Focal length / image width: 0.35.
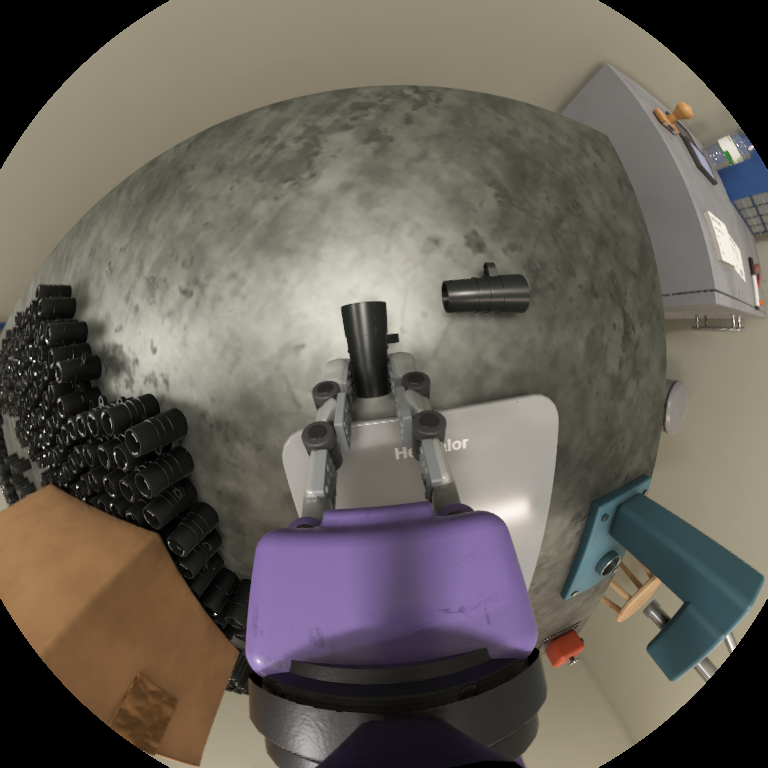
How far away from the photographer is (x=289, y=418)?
0.153 m

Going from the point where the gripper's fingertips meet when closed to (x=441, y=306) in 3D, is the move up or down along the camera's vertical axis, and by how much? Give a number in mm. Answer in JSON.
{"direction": "up", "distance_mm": 45}

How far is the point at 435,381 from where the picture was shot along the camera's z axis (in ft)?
0.500

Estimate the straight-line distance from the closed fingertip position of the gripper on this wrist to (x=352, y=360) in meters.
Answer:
0.016

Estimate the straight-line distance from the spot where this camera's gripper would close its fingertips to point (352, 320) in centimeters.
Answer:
3.3

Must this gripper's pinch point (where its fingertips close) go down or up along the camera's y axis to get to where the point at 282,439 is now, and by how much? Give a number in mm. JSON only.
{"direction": "down", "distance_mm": 34}

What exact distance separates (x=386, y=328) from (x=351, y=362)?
2.4 centimetres

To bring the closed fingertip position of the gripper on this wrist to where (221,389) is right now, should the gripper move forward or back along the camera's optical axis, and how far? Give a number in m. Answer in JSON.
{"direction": "forward", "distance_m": 0.019}

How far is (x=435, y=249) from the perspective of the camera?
0.142 metres

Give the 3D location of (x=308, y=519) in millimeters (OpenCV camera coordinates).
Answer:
(-22, 39, 67)

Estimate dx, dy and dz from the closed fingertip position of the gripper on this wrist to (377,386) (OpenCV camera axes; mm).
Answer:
(3, 1, 0)

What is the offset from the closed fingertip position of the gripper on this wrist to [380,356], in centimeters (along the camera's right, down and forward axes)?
(0.4, -1.4, -0.1)

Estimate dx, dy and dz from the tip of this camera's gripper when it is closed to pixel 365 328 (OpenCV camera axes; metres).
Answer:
(-0.003, -0.027, -0.007)

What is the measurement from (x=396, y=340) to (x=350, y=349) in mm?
25

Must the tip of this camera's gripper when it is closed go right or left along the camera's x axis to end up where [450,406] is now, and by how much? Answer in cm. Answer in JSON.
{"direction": "right", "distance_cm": 4.6}

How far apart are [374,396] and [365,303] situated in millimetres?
45

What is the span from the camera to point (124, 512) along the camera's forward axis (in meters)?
0.116

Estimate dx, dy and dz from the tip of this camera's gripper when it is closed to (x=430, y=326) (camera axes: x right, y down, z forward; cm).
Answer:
(3.3, -3.3, 1.8)

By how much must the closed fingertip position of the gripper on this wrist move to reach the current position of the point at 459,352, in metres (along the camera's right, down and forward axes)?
(0.050, -0.019, 0.020)

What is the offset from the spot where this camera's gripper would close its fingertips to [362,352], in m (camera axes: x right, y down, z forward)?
(-0.004, -0.016, -0.004)
